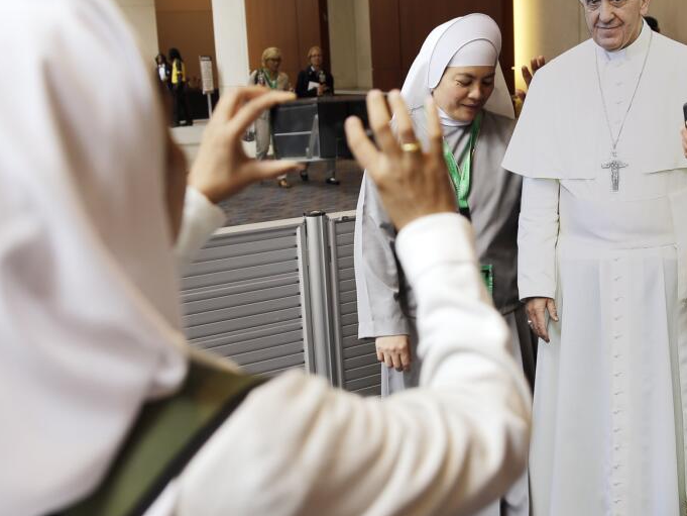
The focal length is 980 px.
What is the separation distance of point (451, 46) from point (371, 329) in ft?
3.05

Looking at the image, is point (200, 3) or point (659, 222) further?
point (200, 3)

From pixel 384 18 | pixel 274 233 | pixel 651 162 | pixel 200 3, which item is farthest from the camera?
pixel 200 3

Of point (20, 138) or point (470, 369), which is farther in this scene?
point (470, 369)

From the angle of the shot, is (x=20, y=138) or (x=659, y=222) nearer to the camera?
(x=20, y=138)

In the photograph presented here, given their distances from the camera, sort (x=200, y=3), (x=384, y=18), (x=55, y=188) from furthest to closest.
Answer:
(x=200, y=3)
(x=384, y=18)
(x=55, y=188)

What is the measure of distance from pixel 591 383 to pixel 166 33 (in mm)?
22843

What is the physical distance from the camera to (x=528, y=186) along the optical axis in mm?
3180

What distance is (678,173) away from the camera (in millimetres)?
3005

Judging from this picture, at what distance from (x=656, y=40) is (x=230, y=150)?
2.12 m

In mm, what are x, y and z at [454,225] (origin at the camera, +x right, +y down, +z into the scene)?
(119, -34, 1050)

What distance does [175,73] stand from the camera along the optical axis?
1664cm

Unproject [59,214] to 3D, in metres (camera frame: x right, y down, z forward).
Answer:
(-0.19, -0.03, 0.68)

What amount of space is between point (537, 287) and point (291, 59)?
45.1ft

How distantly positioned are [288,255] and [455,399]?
2.77 metres

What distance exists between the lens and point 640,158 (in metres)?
3.01

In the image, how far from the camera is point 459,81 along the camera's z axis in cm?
309

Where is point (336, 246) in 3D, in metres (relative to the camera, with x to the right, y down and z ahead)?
(-0.03, -0.04, 3.73)

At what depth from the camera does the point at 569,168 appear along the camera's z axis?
309cm

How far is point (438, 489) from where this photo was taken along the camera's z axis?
2.80ft

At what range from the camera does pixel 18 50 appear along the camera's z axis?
2.36 ft

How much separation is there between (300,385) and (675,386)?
8.35 feet

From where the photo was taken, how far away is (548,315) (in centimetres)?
316
